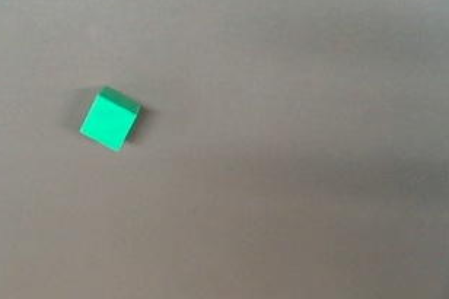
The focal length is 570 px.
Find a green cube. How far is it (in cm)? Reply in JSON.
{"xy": [108, 123], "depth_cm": 45.6}
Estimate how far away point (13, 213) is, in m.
0.52
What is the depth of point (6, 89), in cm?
47.4
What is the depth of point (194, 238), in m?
0.52
